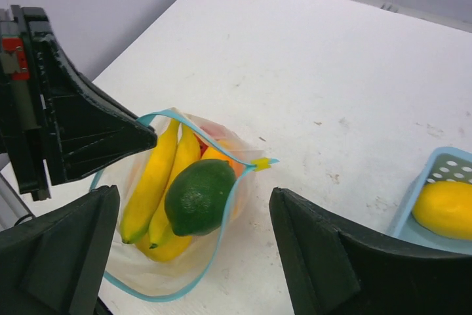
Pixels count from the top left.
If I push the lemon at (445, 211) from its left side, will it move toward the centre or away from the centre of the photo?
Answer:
away from the centre
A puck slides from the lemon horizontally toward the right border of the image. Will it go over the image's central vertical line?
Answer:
no
